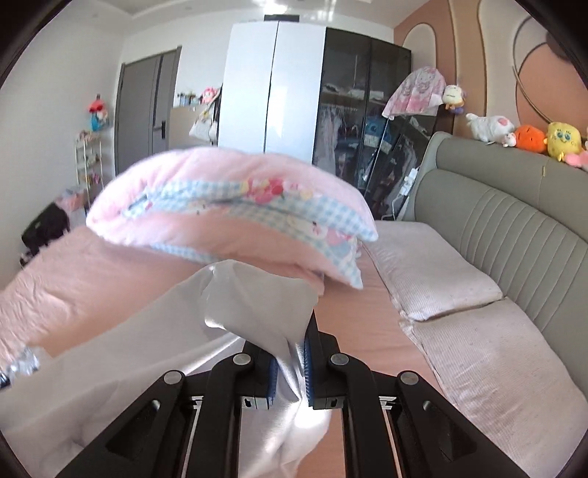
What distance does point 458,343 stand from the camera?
0.398 metres

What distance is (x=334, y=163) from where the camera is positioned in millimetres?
1761

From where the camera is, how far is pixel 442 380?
354 millimetres

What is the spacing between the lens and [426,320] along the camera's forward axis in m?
0.510

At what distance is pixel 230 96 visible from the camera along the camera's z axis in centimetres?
144.5

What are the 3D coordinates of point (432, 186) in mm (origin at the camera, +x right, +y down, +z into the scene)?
(739, -366, 1005)

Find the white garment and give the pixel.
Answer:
(257, 305)

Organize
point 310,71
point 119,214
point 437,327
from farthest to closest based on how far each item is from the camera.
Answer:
1. point 310,71
2. point 119,214
3. point 437,327

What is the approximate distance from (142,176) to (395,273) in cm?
85.2

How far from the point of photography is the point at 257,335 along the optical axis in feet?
0.292

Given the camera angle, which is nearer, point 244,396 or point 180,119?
point 244,396

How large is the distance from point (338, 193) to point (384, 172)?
1534 millimetres

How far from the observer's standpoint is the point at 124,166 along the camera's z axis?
209.7 centimetres

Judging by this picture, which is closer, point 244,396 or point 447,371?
point 244,396

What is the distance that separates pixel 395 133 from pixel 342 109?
514 millimetres

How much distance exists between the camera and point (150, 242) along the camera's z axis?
59.4 centimetres

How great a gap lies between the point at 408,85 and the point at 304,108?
34.05 inches

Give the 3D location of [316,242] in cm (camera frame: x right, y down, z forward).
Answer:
(5.7, -3.3, 55.7)

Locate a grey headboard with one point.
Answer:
(515, 221)
